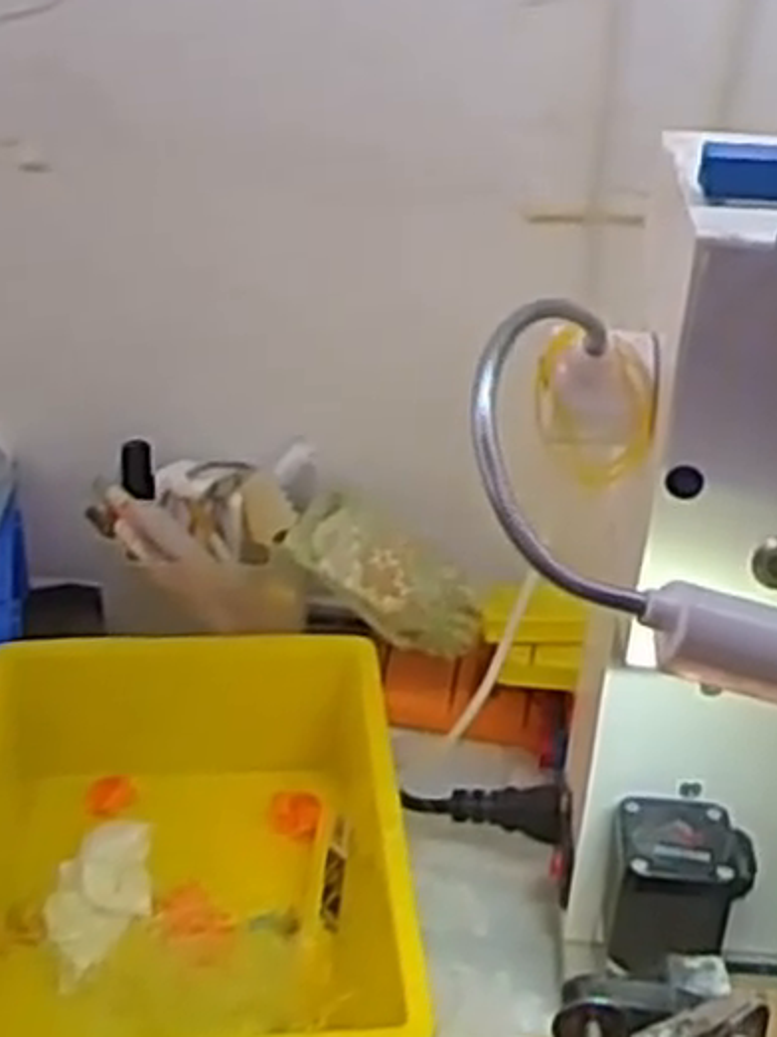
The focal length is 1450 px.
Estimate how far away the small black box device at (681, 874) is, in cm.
54.4
